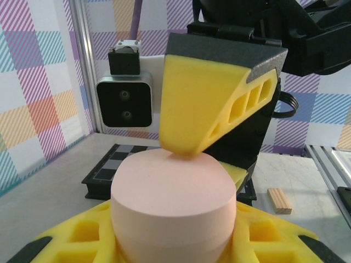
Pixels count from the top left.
Could you check if the pink charging case at column 171, row 192 is closer to the camera than 3.2 cm?

nope

How far is the spot at pixel column 89, row 107 from where the picture was taken in cm?

The distance from the camera to the spot at pixel column 89, row 107 is 80.8 cm.

Is the spot at pixel column 113, row 228 or is the spot at pixel column 78, row 63 the farther one from the camera?

From the camera's viewpoint, the farther of the spot at pixel column 113, row 228 and the spot at pixel column 78, row 63 is the spot at pixel column 78, row 63.

What's the range from the camera to the spot at pixel column 62, row 110 in cm?

In camera coordinates, the spot at pixel column 62, row 110 has a depth of 68.7 cm.

What depth does the camera see the spot at pixel column 167, row 147 at in cm?

The scene depth at the spot at pixel column 167, row 147 is 8.0 cm.

Is the spot at pixel column 181, row 116 farther from the camera than the spot at pixel column 251, row 11, or is it the other way around?

Comparing how far the spot at pixel column 181, row 116 and the spot at pixel column 251, row 11 are from the camera, the farther is the spot at pixel column 251, row 11.

Find the distance between the pink charging case at column 171, row 192 and the spot at pixel column 89, row 107. Measure in cm.

The actual distance between the pink charging case at column 171, row 192 and the spot at pixel column 89, row 107 is close to 81.9 cm.

The spot at pixel column 62, row 110 from the spot at pixel column 78, row 63, distance in cm?

The spot at pixel column 78, row 63 lies at a distance from the spot at pixel column 62, row 110 of about 17.8 cm.

